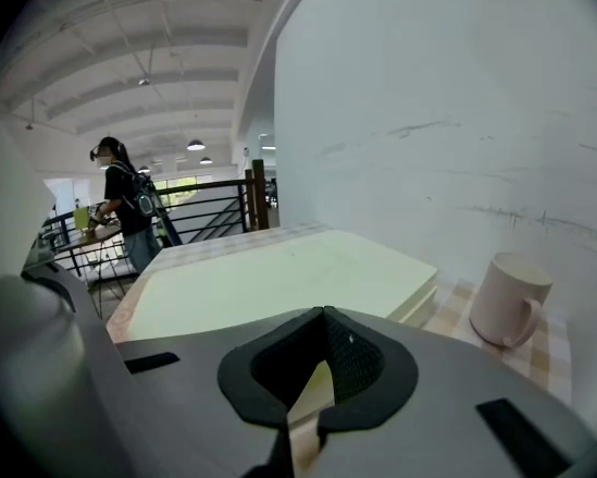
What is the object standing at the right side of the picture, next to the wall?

It is a light-coloured mug with a handle.

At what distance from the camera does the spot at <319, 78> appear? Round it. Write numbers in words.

Forty-seven centimetres.

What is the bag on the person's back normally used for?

Carrying belongings

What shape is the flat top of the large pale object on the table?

Roughly rectangular

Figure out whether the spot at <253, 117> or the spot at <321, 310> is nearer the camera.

The spot at <321, 310>.

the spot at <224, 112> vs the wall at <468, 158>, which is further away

The spot at <224, 112>.

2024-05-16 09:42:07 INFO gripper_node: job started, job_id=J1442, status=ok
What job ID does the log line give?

The job ID in the log line is J1442.

